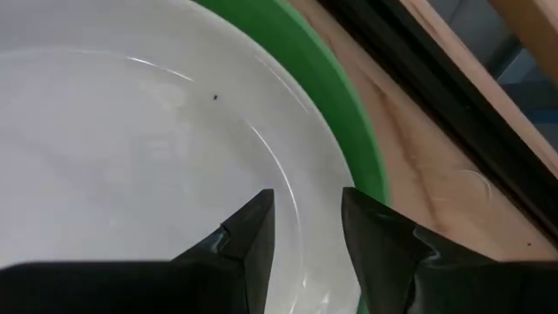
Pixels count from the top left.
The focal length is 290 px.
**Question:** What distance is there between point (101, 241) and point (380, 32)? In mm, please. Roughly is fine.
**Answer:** 179mm

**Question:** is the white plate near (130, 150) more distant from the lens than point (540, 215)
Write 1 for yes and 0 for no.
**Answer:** 0

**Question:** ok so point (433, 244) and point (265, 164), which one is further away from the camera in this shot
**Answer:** Point (265, 164)

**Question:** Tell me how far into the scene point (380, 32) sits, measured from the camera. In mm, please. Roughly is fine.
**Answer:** 150mm

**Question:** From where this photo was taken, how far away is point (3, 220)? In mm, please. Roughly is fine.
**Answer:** 135mm

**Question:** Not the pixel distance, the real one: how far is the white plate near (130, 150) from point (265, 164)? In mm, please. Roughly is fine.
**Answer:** 67mm

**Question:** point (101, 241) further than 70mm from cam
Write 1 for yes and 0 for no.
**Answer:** 1

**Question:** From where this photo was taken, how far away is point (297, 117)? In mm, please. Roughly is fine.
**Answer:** 145mm

